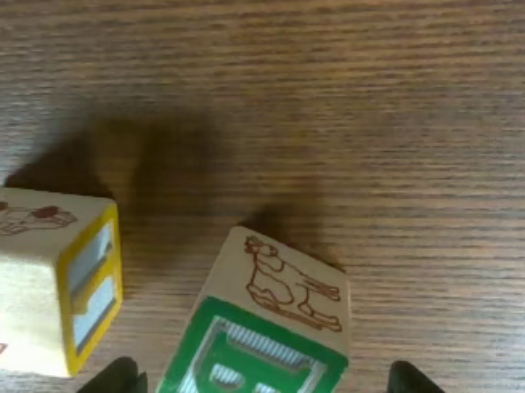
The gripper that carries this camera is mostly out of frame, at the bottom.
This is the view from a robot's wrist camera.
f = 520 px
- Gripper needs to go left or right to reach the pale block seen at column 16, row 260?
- Left, that's it.
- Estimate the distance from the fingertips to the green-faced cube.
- Estimated at 0.004 m.
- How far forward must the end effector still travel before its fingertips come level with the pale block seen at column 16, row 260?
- That'd be 0.010 m.
